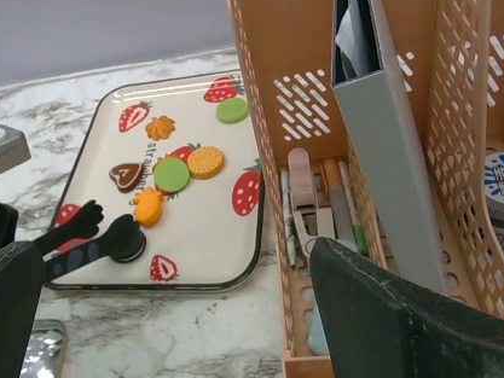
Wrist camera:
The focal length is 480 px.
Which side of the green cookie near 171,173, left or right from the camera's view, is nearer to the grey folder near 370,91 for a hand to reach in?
right
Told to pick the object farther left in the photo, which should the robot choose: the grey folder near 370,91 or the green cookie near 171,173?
the green cookie
